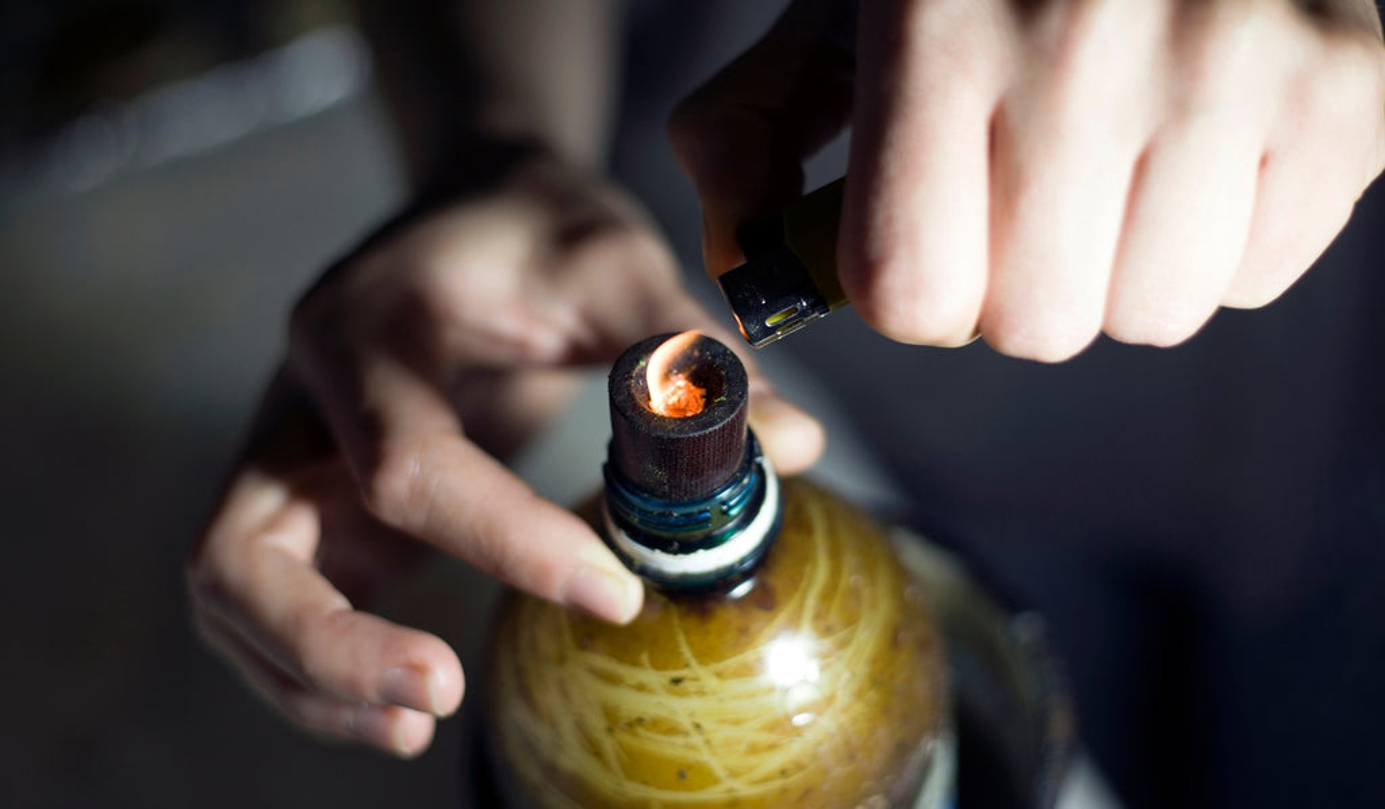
Prompt: Could you estimate how far the burnt cork stopper at <674, 438> is from the camera? No need to be exact. Use a full sentence.
Response: Judging by eye, the burnt cork stopper at <674, 438> is 10 inches from the camera.

Prompt: What's the range from the camera to the blue ring on bottle neck at <689, 513>? No need to be exact. Use a full sentence.
Response: The blue ring on bottle neck at <689, 513> is at a depth of 11 inches.

Prompt: What distance separates the lighter at <787, 269> from the camera? No need to be exact. Use a full sentence.
Response: The estimated depth of the lighter at <787, 269> from the camera is 10 inches.

Prompt: How much is the distance from the burnt cork stopper at <674, 438> to pixel <1127, 173>? No need to be exact. Use a full sentence.
Response: Pixel <1127, 173> lies at a distance from the burnt cork stopper at <674, 438> of about 4 inches.

